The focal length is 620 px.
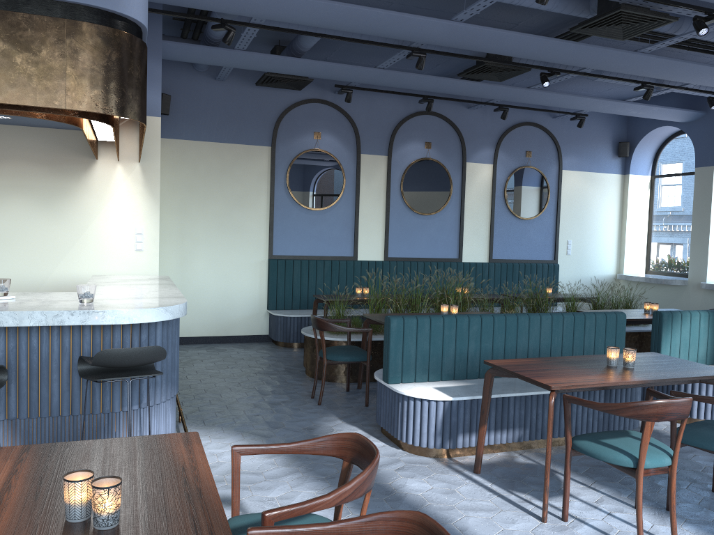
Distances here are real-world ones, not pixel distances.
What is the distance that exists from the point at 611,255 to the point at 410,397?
744 centimetres

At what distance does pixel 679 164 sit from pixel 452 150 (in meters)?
3.87

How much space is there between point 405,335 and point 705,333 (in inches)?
118

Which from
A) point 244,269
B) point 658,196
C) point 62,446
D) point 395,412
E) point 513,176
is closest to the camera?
point 62,446

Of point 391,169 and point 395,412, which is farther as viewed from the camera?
point 391,169

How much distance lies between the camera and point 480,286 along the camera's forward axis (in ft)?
31.5

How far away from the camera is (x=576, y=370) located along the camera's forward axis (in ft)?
12.5

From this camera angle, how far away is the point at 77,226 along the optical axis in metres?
6.18

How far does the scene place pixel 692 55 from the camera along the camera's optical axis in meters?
7.72

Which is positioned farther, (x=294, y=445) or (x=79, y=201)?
(x=79, y=201)

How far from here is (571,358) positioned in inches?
165

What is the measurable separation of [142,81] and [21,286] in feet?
10.6

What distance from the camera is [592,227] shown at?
1036 cm

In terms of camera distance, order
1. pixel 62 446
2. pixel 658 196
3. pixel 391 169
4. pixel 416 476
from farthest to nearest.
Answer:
1. pixel 658 196
2. pixel 391 169
3. pixel 416 476
4. pixel 62 446

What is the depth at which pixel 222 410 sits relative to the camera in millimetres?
5286

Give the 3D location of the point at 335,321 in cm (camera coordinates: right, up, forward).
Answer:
(-20, -52, 594)

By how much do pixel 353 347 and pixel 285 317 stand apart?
98.4 inches

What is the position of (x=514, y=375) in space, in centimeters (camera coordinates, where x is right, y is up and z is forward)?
(100, -69, 394)

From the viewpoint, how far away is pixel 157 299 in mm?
3854

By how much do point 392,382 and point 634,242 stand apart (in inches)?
299

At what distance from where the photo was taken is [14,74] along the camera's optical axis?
3.38m

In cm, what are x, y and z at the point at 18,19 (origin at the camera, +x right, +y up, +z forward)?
(-185, 135, 337)

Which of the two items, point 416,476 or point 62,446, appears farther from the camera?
point 416,476
